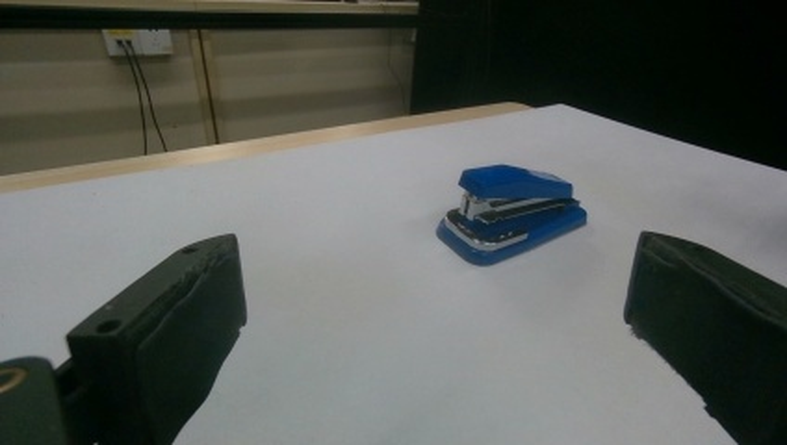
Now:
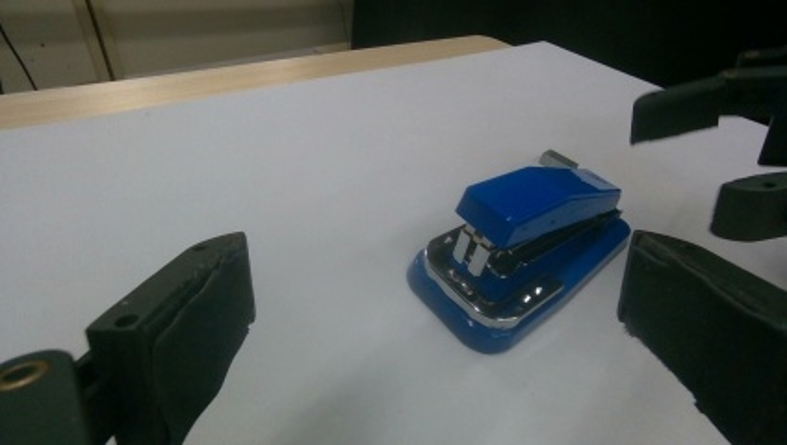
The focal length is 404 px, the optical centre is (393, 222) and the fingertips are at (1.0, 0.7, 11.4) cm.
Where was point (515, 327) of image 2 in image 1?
[494, 251]
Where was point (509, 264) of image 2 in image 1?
[492, 216]
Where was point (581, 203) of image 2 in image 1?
[536, 185]
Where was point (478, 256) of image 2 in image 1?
[471, 208]
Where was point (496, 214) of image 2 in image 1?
[476, 182]
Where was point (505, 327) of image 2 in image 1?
[488, 250]
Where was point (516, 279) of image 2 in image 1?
[497, 226]
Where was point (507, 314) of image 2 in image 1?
[488, 240]
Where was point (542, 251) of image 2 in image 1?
[516, 213]
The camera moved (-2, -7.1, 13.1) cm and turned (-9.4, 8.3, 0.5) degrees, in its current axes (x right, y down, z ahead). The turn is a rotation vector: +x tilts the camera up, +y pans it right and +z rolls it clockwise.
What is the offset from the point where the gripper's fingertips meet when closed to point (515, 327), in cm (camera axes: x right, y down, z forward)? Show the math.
In image 1: (494, 251)
Lens distortion: small
Corrected for the turn = (494, 251) rotated by (9.4, -8.3, -0.5) degrees = (434, 184)
Shift in y = 184 - 327 = -143 px
Pixels from centre = 184 - 222 = -38 px
Depth = (focal length × move down - pixels from centre × move ahead) / shift = (404 × (-7.1) - (-38) × 13.1) / (-143) = (-2868.4 - (-497.8)) / (-143) = -2370.6 / (-143) = 16.6 cm
Right of the camera = (x - centre x) × depth / focal length = (515 - 393) × 16.6 / 404 = 5.0 cm
Down from the camera = (y - centre y) × depth / focal length = (327 - 222) × 16.6 / 404 = 4.3 cm
From the fingertips = (right, down, depth) - fingertips = (5.0, 4.3, 16.6) - (1.0, 0.7, 11.4) = (4.0, 3.6, 5.2) cm
Between the fingers? no
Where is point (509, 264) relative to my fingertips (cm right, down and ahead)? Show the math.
In image 1: (492, 216)
Lens distortion: small
Corrected for the turn = (492, 216) rotated by (9.4, -8.3, -0.5) degrees = (432, 149)
Shift in y = 149 - 264 = -115 px
Pixels from centre = 149 - 222 = -73 px
Depth = (focal length × move down - pixels from centre × move ahead) / shift = (404 × (-7.1) - (-73) × 13.1) / (-115) = (-2868.4 - (-956.3)) / (-115) = -1912.1 / (-115) = 16.6 cm
Right of the camera = (x - centre x) × depth / focal length = (509 - 393) × 16.6 / 404 = 4.8 cm
Down from the camera = (y - centre y) × depth / focal length = (264 - 222) × 16.6 / 404 = 1.7 cm
From the fingertips = (right, down, depth) - fingertips = (4.8, 1.7, 16.6) - (1.0, 0.7, 11.4) = (3.8, 1.0, 5.2) cm
Between the fingers? no
